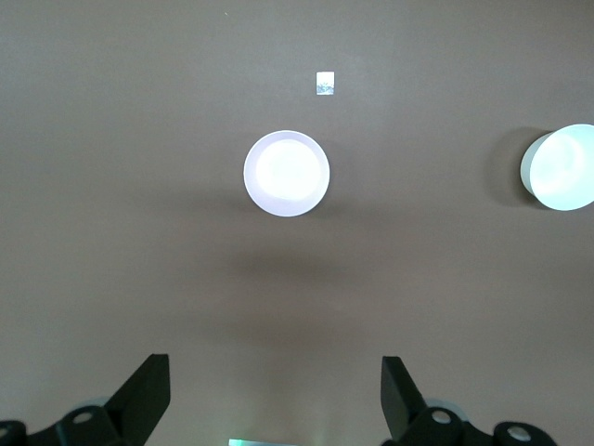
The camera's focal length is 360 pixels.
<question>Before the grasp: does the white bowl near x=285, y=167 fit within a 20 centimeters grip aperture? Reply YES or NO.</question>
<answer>YES.</answer>
